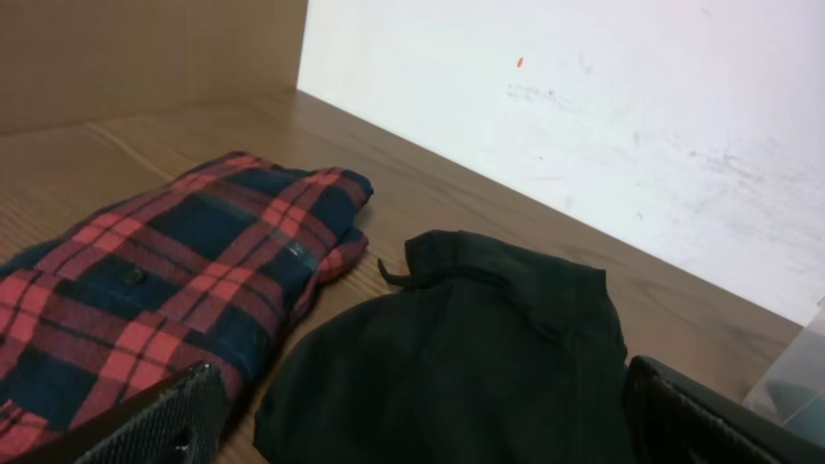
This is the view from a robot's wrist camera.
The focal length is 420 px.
### I need to line up with the red plaid shirt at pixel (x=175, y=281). How far sideways (centimeters)? Leave out the unit. Count right as positive.
-13.8

### Should you shift left or right to be lined up with the teal garment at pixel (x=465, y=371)?
right

### distance camera the teal garment
Give it in centimeters. Leave out the unit.
25.1

### In gripper-forward terms, how far away is the red plaid shirt from the tips (centimeters)? Leave out the unit.
13.3

